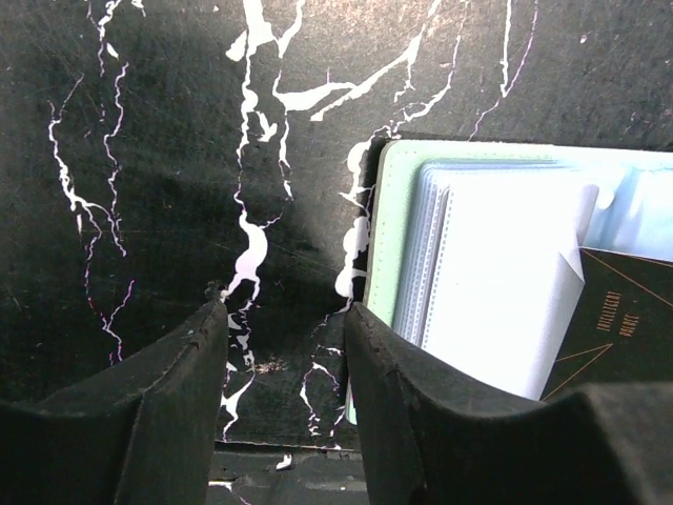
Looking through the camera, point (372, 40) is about 13 cm away.
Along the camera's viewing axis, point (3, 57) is 10 cm out.
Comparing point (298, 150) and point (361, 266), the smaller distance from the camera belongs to point (298, 150).
